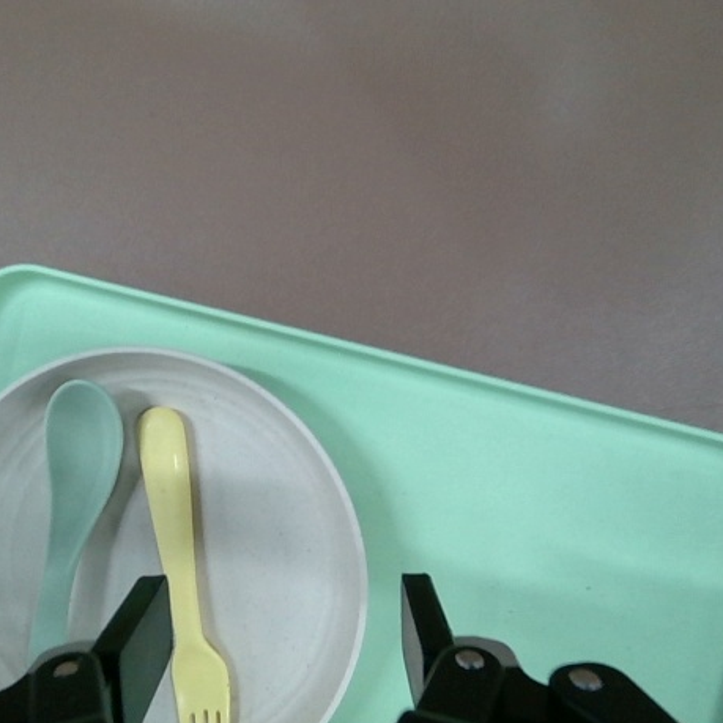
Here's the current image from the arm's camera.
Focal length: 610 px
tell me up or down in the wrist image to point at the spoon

up

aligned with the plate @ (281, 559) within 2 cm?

no

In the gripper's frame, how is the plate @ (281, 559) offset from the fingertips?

left 0.8 cm, then down 3.3 cm, then forward 10.6 cm

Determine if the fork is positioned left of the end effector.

yes

